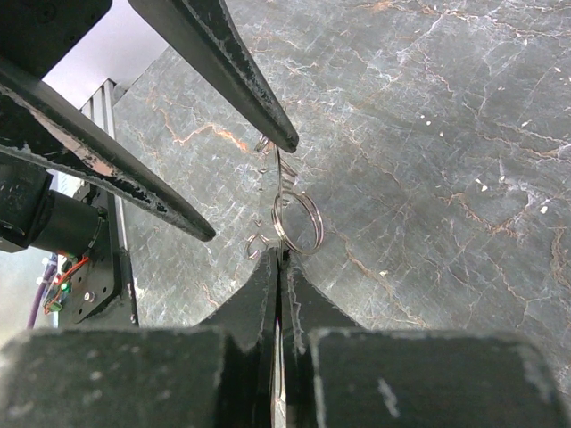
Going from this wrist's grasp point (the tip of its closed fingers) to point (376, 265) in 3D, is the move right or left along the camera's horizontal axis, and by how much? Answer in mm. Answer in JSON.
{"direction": "right", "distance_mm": 58}

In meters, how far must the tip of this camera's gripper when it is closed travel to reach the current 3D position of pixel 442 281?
0.108

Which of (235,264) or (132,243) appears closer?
(235,264)

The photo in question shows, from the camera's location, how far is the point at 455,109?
245mm

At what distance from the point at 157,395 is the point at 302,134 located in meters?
0.300

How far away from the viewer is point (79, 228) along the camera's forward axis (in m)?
0.405

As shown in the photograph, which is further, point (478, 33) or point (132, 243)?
point (132, 243)

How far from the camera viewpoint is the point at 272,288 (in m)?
0.102

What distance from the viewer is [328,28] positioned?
34.9 cm

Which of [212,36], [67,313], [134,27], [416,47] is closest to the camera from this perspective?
[212,36]

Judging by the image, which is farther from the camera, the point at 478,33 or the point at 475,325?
the point at 478,33

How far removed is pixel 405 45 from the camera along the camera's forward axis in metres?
0.289

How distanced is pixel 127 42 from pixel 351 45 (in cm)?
42.6

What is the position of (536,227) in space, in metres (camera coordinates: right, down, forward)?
(0.126, 0.007, 0.193)

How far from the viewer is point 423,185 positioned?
23.8cm

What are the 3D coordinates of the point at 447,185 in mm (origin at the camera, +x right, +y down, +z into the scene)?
(96, -17, 228)

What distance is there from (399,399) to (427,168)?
229mm

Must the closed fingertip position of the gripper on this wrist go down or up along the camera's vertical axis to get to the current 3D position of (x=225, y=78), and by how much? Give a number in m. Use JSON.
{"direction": "up", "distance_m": 0.056}

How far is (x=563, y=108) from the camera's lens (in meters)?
0.207

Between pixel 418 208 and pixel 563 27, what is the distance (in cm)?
13.4

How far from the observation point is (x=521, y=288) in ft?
0.614

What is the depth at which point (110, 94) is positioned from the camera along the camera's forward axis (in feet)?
1.975

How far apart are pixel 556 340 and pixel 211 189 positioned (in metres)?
0.277

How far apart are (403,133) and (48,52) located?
0.681ft

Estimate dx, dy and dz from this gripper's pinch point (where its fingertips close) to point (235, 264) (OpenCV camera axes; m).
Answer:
(-0.037, 0.022, 0.154)

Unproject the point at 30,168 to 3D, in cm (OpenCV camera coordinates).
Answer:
(-24.1, -4.3, 36.2)

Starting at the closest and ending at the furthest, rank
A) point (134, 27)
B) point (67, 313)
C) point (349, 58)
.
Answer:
1. point (349, 58)
2. point (67, 313)
3. point (134, 27)
